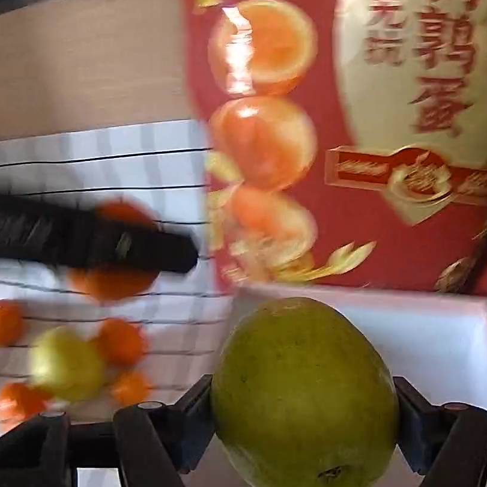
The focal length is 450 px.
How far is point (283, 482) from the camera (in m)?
0.101
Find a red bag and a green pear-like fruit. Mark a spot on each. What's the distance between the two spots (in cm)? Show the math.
Red bag: at (375, 43), depth ≈ 24.9 cm
Green pear-like fruit: at (301, 393), depth ≈ 10.1 cm
Gap across the image ≈ 17.8 cm
Depth gap = 24.9 - 10.1 = 14.8 cm
Total distance = sqrt(gap across the image^2 + depth gap^2) = sqrt(17.8^2 + 14.8^2) = 23.1 cm
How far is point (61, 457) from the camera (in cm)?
6.7
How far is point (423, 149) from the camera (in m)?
0.276
